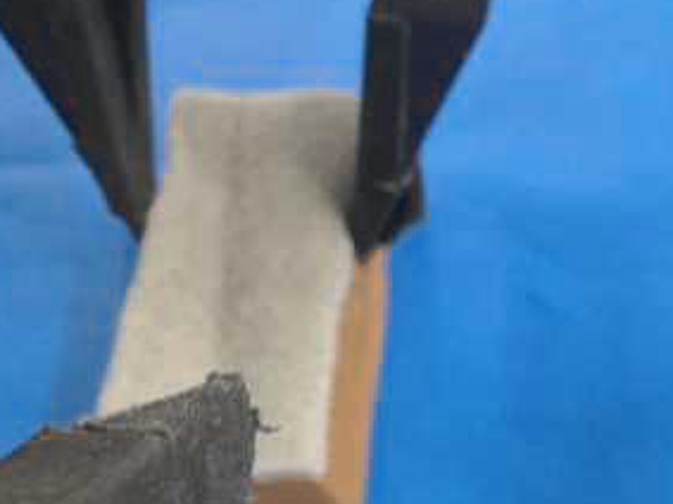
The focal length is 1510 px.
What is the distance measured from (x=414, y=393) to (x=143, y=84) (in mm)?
94

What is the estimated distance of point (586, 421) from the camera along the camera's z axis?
1.134ft

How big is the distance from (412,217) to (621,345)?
61mm

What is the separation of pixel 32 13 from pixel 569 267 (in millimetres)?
141

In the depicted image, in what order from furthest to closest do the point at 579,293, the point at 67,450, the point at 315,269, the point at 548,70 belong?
the point at 548,70 → the point at 579,293 → the point at 315,269 → the point at 67,450

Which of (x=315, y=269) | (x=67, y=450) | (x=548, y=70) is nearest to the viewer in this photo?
(x=67, y=450)

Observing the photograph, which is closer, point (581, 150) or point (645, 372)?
point (645, 372)

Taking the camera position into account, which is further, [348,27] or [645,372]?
[348,27]

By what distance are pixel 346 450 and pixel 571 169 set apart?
0.348 feet

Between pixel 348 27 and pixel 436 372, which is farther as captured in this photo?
pixel 348 27

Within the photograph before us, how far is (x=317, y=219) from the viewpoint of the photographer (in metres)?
0.336

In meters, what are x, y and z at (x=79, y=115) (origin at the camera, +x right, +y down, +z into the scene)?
(-0.054, -0.029, 0.327)

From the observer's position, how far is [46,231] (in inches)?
15.73

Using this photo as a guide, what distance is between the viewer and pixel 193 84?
420mm

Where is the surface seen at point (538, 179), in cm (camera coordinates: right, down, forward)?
(5.2, -1.9, 38.6)

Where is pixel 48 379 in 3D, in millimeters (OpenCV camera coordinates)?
(-70, 31, 374)

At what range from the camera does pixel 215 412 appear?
15.3cm

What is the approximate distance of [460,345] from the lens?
36.2 cm

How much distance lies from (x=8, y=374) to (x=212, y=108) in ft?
0.272

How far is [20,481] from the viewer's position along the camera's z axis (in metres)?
0.125

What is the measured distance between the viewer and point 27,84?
428 millimetres

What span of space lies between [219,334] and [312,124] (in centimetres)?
5.6

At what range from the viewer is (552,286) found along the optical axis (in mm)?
368
